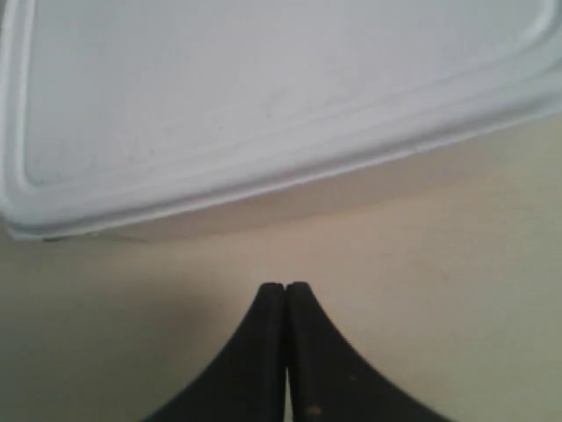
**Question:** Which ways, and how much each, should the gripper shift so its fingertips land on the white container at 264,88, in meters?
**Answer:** 0.01 m to the left, 0.06 m up and 0.03 m forward

